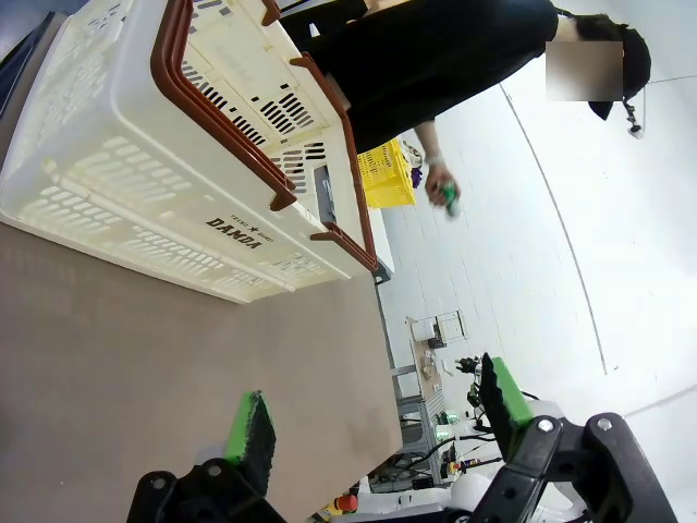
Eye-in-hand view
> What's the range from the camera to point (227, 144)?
Roughly 219 mm from the viewpoint.
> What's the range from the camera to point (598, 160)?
Roughly 4042 mm from the viewpoint.
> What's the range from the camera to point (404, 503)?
Roughly 921 mm from the viewpoint.
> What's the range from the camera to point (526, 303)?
Roughly 4186 mm from the viewpoint.
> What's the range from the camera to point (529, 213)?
Roughly 4328 mm from the viewpoint.
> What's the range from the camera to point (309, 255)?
Roughly 403 mm from the viewpoint.
